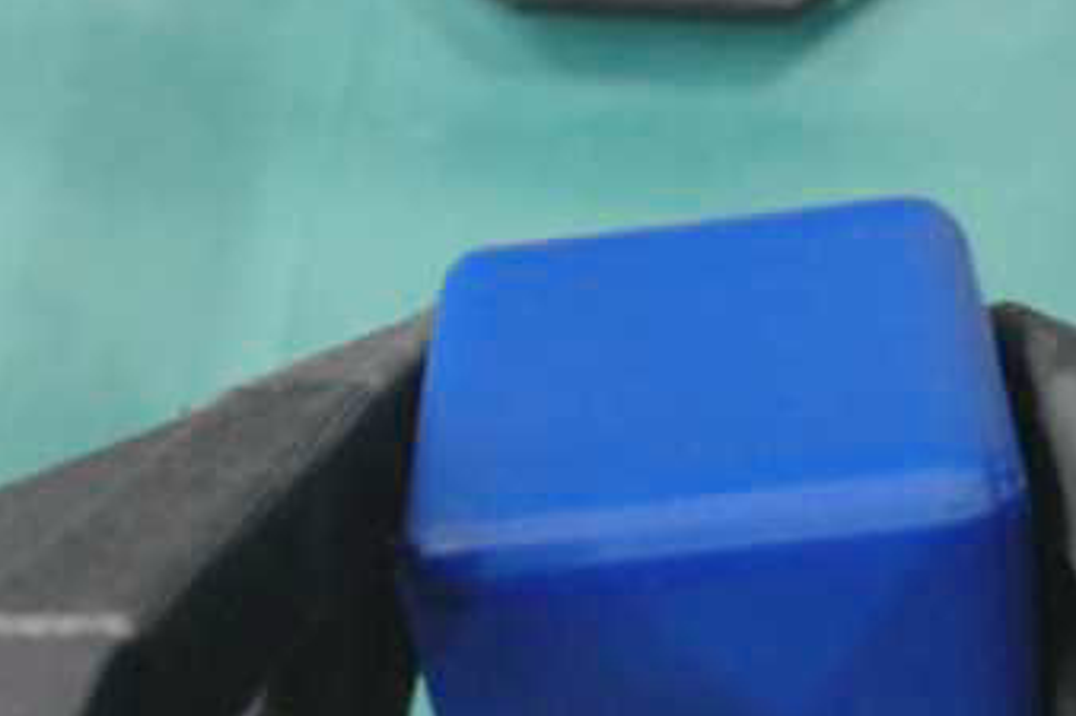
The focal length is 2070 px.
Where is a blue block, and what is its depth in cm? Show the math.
Position in the image: (721, 564)
Endpoints: (411, 613), (1028, 545)
Apparent size = √((1028 − 411)² + (613 − 545)²) = 621 px
Physical size ≈ 3.9 cm
Depth = focal length × physical size / apparent size = 2070 × 3.9 / 621 = 13.0 cm
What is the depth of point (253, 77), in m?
0.597
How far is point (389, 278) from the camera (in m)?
0.556
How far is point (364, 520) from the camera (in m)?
0.126
